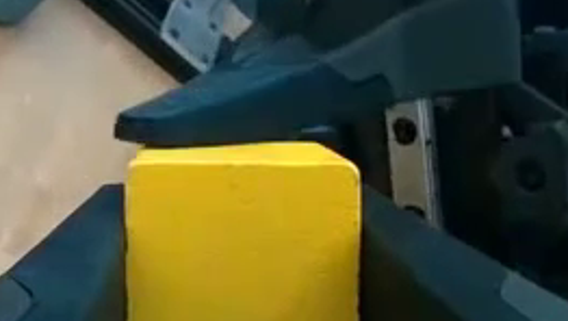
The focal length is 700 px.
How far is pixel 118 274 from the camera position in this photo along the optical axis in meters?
0.084

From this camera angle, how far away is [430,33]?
0.138m

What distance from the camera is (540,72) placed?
17.2 centimetres

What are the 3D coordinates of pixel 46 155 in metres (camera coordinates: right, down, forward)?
(-0.138, -0.003, 0.393)

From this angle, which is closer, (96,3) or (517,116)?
(517,116)

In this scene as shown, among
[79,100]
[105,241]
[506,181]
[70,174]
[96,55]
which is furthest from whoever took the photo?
[96,55]

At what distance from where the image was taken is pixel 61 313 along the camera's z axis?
6.6cm

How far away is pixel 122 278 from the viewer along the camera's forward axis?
8.7 cm

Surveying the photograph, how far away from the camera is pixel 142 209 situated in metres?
0.086

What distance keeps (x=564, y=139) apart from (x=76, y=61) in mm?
367

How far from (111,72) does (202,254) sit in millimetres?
415

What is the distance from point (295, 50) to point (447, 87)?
31 mm

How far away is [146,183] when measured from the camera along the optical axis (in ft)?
0.282

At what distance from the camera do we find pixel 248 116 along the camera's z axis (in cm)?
11.5

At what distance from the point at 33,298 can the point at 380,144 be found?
115 millimetres

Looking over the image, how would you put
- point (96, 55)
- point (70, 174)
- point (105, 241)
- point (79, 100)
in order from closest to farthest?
point (105, 241), point (70, 174), point (79, 100), point (96, 55)

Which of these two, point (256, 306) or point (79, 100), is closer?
point (256, 306)

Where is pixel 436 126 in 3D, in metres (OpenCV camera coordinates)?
(0.034, -0.008, 0.168)

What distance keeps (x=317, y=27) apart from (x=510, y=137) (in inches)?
1.92

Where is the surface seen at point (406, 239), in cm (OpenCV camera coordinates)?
(1.4, 0.9, 8.8)

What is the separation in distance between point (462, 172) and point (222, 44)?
433mm

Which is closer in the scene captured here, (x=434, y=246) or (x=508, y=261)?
(x=434, y=246)

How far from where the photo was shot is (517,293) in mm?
76
